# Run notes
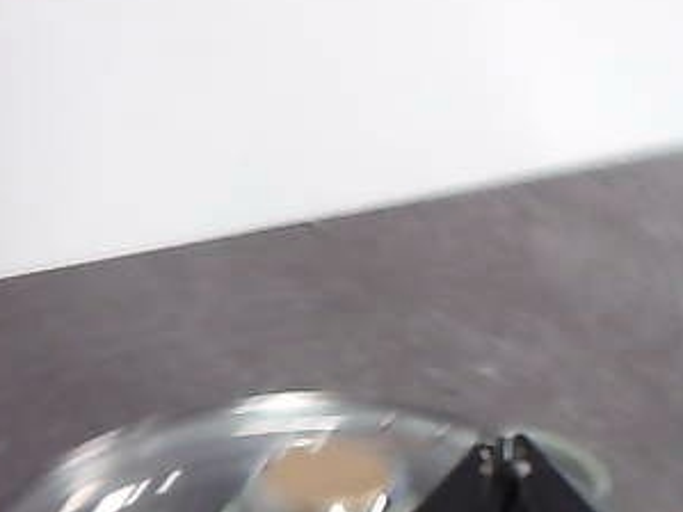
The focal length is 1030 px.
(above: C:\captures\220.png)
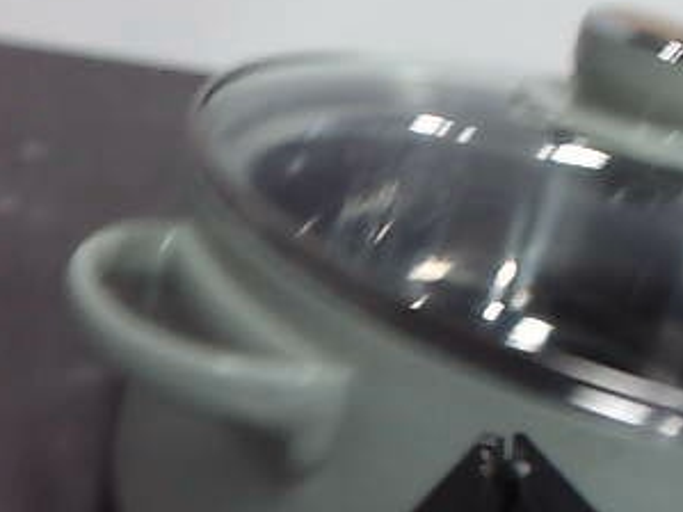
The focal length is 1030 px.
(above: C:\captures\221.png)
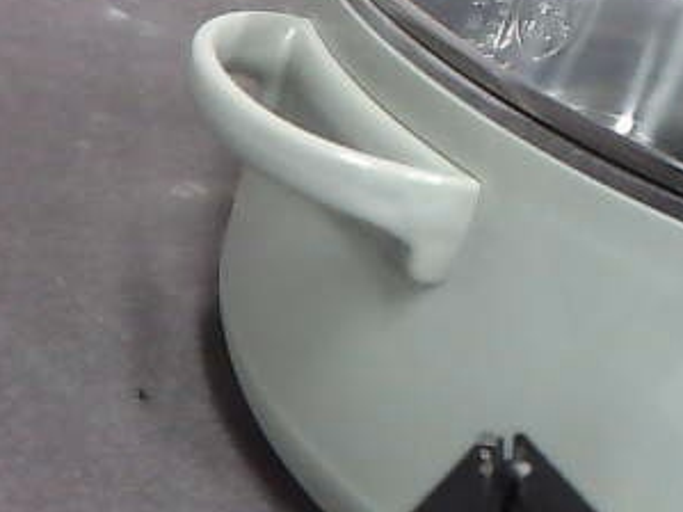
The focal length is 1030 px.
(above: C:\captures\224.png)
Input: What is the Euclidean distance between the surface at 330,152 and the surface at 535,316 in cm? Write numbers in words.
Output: five centimetres
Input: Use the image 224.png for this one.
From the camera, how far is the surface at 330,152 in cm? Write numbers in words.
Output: twenty centimetres
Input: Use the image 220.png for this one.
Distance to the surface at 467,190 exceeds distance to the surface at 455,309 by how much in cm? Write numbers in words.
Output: twenty-two centimetres
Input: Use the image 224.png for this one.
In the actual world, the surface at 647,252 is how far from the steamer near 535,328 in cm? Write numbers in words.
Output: three centimetres
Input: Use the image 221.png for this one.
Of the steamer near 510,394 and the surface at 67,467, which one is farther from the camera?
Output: the surface at 67,467
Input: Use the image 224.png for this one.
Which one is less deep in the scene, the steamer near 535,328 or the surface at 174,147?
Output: the steamer near 535,328
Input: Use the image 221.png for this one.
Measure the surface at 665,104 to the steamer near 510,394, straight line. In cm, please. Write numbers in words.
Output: eleven centimetres
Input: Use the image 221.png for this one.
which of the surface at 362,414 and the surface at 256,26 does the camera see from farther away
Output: the surface at 256,26
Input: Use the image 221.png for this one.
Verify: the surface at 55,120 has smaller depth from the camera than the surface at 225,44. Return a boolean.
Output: true
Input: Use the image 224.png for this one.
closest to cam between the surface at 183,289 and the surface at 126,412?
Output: the surface at 126,412
